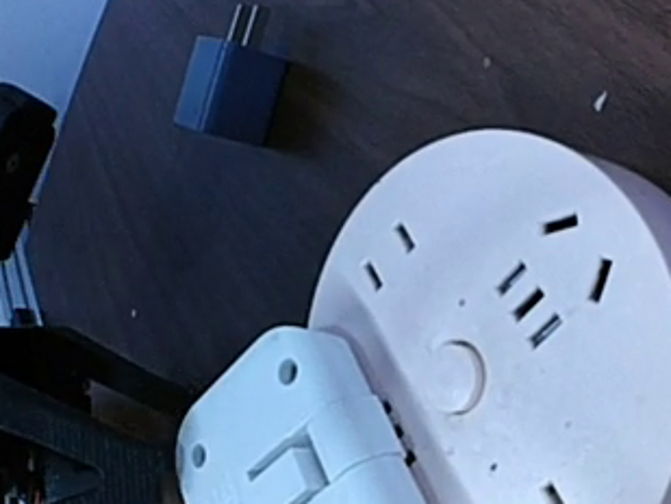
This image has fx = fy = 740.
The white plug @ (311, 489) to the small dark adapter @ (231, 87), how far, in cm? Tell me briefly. approx 14.9 centimeters
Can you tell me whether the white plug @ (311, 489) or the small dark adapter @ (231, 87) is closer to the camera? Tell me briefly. Going with the white plug.
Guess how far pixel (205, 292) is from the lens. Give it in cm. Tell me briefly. About 28.7 centimeters.
